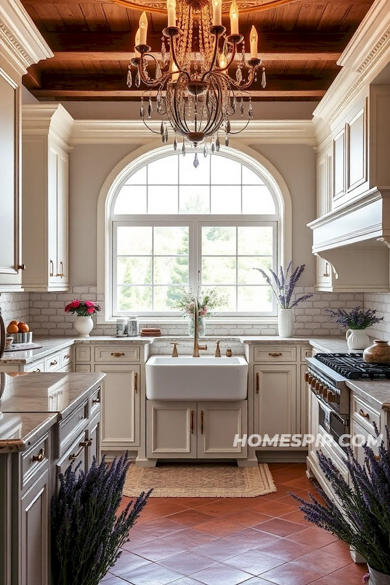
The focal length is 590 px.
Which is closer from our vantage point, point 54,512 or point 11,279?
point 54,512

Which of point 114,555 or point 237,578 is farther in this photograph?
point 237,578

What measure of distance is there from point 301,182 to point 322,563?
3.36m

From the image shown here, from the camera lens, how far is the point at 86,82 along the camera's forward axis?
16.6 feet

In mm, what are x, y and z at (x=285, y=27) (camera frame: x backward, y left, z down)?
(-4227, -649, -1911)

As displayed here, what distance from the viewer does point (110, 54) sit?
14.0 ft

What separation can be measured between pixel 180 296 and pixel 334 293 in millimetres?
1427

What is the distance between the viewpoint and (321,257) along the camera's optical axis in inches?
181

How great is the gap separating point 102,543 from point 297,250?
3.69m

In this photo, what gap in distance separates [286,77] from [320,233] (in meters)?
1.65

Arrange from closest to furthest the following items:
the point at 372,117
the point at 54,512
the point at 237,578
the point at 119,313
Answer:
the point at 54,512, the point at 237,578, the point at 372,117, the point at 119,313

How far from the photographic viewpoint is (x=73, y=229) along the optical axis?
539cm

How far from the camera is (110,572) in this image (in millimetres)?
3016

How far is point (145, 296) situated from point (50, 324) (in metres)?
0.91

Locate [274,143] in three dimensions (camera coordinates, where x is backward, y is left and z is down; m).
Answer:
(-5.36, -0.73, -1.36)

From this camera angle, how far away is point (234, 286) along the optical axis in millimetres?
5551

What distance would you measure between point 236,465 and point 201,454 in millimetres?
331

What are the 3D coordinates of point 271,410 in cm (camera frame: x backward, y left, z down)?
(-485, -63, 98)

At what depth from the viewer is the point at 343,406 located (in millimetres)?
3207

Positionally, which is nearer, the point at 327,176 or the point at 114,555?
the point at 114,555

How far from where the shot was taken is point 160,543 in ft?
11.0

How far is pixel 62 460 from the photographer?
2340 mm

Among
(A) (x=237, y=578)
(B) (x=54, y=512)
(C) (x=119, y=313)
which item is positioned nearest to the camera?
(B) (x=54, y=512)
